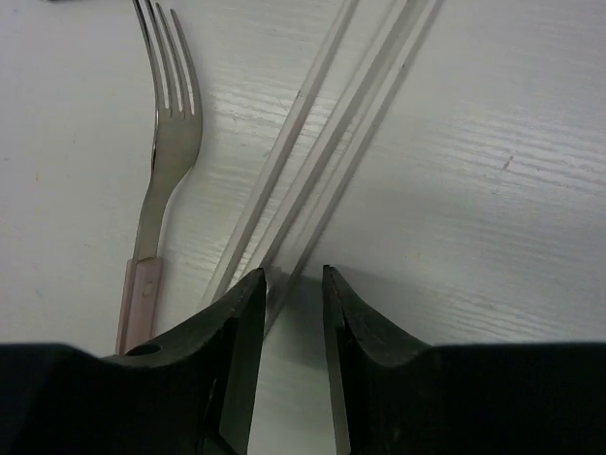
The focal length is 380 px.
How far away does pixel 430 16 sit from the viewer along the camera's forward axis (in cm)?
12.8

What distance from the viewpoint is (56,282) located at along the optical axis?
0.176 metres

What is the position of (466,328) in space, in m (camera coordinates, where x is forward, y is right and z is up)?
(0.140, 0.060, -0.037)

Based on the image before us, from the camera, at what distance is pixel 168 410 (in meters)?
0.053

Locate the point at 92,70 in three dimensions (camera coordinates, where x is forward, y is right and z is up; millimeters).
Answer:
(158, -87, 65)

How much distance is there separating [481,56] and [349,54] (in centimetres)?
4.4

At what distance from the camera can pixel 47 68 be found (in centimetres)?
16.2

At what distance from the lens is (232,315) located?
0.098 meters

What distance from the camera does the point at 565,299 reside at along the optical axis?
131 millimetres

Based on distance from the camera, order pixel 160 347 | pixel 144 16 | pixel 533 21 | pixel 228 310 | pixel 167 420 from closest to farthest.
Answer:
pixel 167 420
pixel 160 347
pixel 228 310
pixel 533 21
pixel 144 16

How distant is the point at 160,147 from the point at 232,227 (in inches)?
1.58

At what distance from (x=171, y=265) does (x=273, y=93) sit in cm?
8.2

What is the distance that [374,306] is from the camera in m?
0.146

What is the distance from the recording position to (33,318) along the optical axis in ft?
0.597

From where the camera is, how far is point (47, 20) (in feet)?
0.522

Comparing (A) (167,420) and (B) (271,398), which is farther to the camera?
(B) (271,398)

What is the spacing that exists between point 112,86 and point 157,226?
0.197ft

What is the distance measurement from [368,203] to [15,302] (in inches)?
6.81

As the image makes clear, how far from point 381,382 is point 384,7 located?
130 millimetres

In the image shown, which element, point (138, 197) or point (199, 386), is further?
point (138, 197)

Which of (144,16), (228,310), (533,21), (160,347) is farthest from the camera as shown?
(144,16)

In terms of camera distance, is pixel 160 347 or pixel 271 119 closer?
pixel 160 347

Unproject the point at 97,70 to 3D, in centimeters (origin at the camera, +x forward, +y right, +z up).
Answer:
(15.7, -8.5, 6.5)
